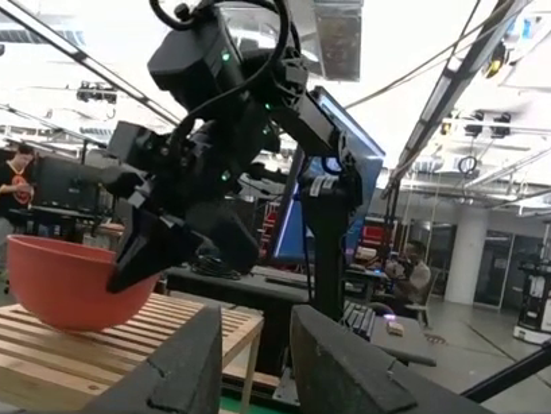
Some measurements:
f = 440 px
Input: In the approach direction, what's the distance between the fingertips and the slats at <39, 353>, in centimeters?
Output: Roughly 21.2 centimeters ahead of the tips.
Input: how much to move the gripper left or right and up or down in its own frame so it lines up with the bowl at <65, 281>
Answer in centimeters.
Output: Go 13.6 centimeters left and 9.2 centimeters down.
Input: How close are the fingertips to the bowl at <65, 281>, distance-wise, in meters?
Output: 0.281 meters from the fingertips.
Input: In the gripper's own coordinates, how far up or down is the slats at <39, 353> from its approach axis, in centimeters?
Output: Move the gripper 15.1 centimeters down.
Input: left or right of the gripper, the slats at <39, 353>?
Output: Left, that's it.
